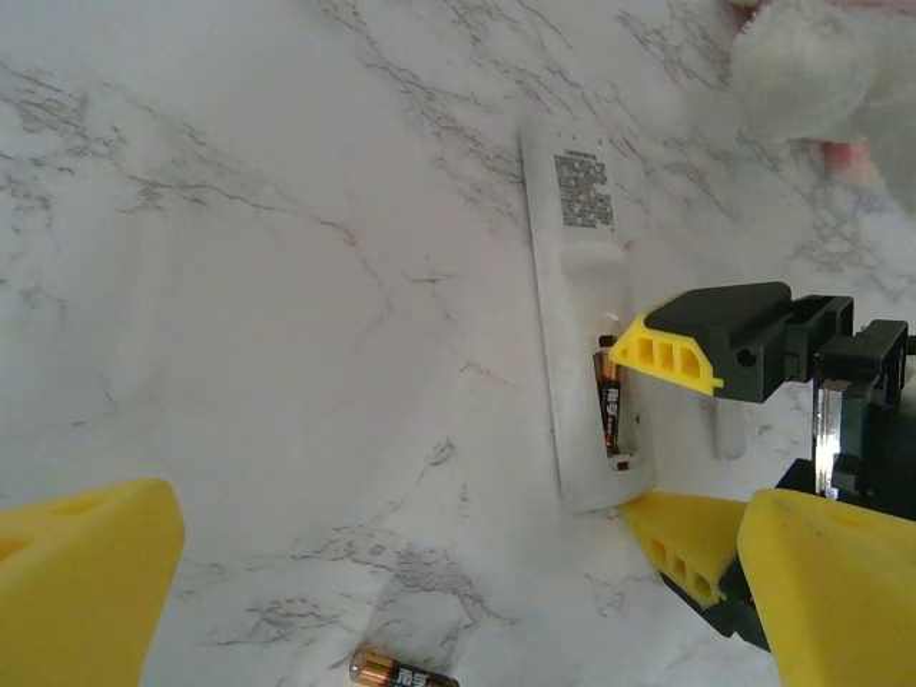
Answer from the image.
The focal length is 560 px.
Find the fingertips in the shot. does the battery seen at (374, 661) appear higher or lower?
The battery seen at (374, 661) is lower in the shot.
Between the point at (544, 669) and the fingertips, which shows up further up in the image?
In the image, the fingertips appear further up.
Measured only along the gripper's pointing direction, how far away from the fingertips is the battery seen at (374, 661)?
Around 4.4 centimeters to go.
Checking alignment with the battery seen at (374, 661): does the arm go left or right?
I'd say left.
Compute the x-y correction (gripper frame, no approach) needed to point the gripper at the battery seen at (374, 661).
Move 3.0 centimeters left and 12.0 centimeters down.
